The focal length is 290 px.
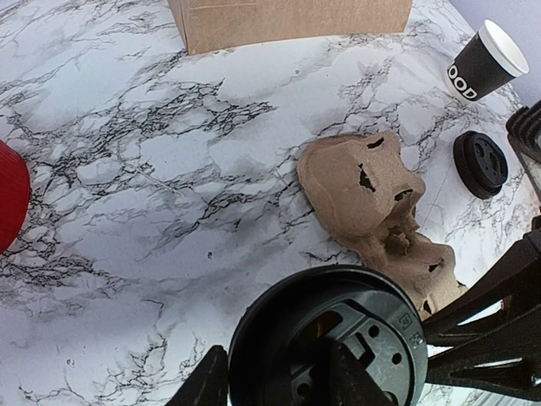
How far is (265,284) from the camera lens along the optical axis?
209 millimetres

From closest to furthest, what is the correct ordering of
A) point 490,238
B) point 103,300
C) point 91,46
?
point 103,300 < point 91,46 < point 490,238

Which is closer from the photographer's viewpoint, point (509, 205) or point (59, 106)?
point (59, 106)

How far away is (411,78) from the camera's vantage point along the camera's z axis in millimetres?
317

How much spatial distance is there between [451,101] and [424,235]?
0.216m

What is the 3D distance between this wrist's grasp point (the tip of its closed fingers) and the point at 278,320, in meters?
0.014

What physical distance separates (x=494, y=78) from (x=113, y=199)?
17.38 inches

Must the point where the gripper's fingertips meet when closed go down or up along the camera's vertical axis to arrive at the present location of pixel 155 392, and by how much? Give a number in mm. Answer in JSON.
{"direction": "down", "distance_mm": 83}

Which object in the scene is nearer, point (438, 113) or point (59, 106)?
point (59, 106)

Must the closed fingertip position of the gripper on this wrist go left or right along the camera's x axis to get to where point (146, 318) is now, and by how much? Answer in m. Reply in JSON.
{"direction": "left", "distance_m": 0.095}

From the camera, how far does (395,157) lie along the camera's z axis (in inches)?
8.10

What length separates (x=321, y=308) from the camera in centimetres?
9.0

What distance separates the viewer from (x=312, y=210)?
0.767ft

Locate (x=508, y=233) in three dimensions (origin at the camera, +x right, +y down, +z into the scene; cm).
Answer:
(31.1, 3.4, 29.4)

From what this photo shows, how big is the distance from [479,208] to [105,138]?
406 mm

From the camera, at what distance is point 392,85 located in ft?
0.994

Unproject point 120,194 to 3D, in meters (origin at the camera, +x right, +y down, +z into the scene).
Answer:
(-0.121, -0.011, 0.201)

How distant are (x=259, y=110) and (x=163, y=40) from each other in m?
0.134

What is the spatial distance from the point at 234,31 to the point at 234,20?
0.050 feet

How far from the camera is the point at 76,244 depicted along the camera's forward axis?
0.597 ft

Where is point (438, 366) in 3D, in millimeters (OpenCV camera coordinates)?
(75, 73, 103)

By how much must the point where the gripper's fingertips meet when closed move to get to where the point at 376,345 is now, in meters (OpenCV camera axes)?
(0.037, -0.002, 0.001)

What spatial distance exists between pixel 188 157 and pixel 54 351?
19.2 centimetres

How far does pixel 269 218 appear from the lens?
0.224m

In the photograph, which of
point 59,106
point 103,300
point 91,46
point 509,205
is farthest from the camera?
point 509,205

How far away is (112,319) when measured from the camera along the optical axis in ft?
0.576

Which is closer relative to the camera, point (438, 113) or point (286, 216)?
point (286, 216)
